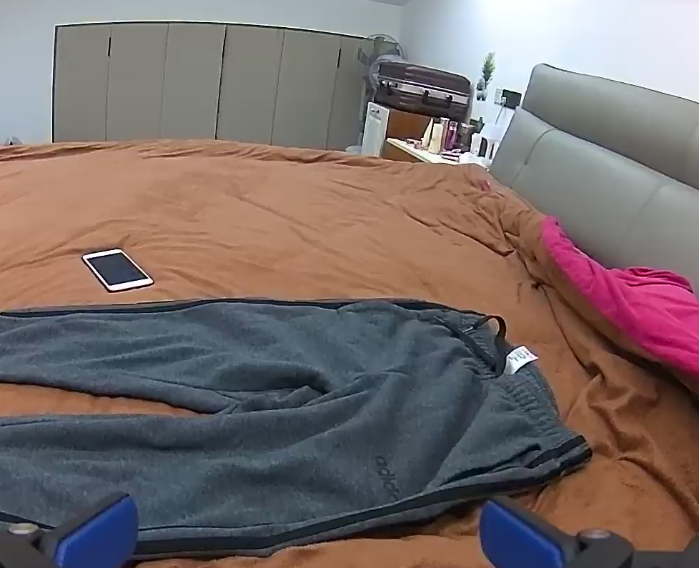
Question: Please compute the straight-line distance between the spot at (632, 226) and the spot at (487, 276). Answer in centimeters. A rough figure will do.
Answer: 51 centimeters

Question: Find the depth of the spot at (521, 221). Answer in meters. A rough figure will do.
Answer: 1.13 meters

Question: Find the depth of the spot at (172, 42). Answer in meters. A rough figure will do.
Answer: 3.33 meters

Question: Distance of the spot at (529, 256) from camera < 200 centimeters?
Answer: Yes

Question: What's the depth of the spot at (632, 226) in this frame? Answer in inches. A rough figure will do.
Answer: 46 inches

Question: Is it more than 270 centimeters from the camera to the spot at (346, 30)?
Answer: Yes

